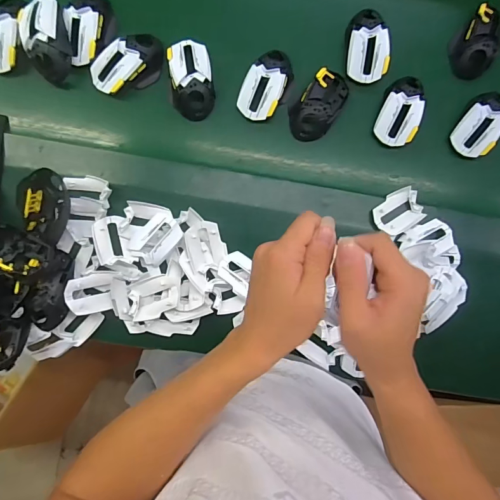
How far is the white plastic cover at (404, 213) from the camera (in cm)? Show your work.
Opposite edges: (373, 223), (417, 192)
Actual span ≈ 8.8 cm
Span in pixels = √((417 - 373)² + (223 - 192)²) = 54 px
Focal length ≈ 370 px
Depth = focal length × actual span / span in pixels = 370 × 8.8 / 54 = 60.3 cm
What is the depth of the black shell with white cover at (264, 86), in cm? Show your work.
Opposite edges: (282, 51), (245, 118)
Actual span ≈ 12.2 cm
Span in pixels = √((282 - 245)² + (118 - 51)²) = 77 px
Depth = focal length × actual span / span in pixels = 370 × 12.2 / 77 = 58.6 cm
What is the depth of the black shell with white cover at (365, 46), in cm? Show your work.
Opposite edges: (368, 8), (368, 84)
Actual span ≈ 12.2 cm
Span in pixels = 84 - 8 = 76 px
Depth = focal length × actual span / span in pixels = 370 × 12.2 / 76 = 59.4 cm
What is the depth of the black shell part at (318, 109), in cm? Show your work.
Opposite edges: (341, 76), (294, 138)
Actual span ≈ 12.6 cm
Span in pixels = √((341 - 294)² + (138 - 76)²) = 78 px
Depth = focal length × actual span / span in pixels = 370 × 12.6 / 78 = 59.8 cm
